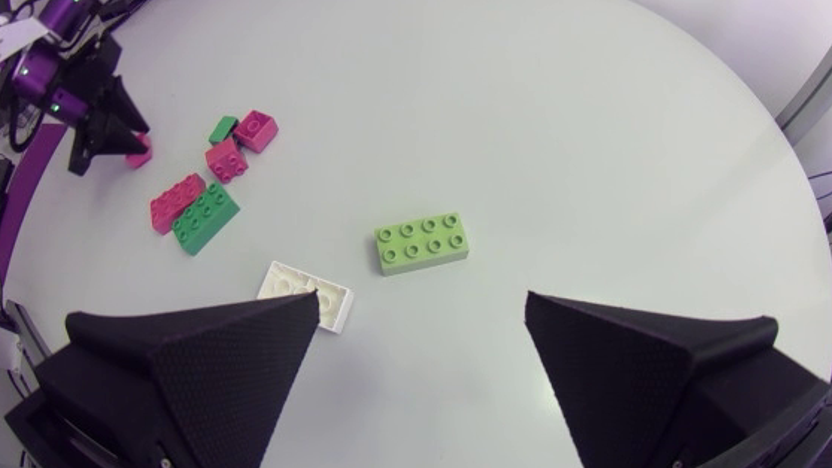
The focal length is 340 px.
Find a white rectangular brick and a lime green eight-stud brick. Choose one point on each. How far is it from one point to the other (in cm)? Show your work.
White rectangular brick: pixel (284, 280), depth: about 22.2 cm
Lime green eight-stud brick: pixel (427, 243), depth: about 23.7 cm
Gap across the image: about 10.5 cm
Depth gap = 23.7 - 22.2 = 1.5 cm
Total distance = sqrt(gap across the image^2 + depth gap^2) = sqrt(10.5^2 + 1.5^2) = 10.6 cm
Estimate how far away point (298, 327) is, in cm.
9.7
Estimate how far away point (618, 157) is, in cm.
29.8
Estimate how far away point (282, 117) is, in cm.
31.8
